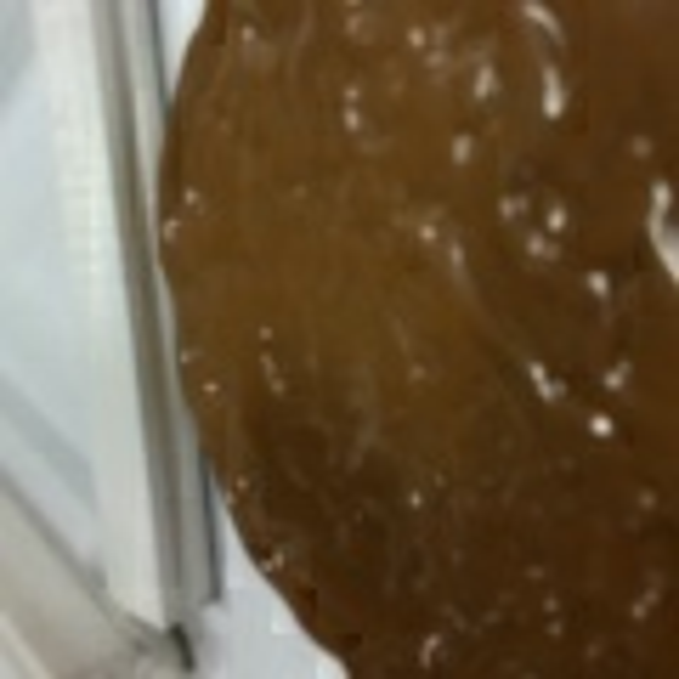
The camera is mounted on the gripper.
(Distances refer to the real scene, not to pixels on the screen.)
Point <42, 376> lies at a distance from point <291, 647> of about 2 inches.
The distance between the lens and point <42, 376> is 5 inches.
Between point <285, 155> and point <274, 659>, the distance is 2 inches.
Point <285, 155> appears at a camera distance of 3 inches.
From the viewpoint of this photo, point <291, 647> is 4 inches away.
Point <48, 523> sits 4 inches from the camera.
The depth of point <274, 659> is 4 inches.
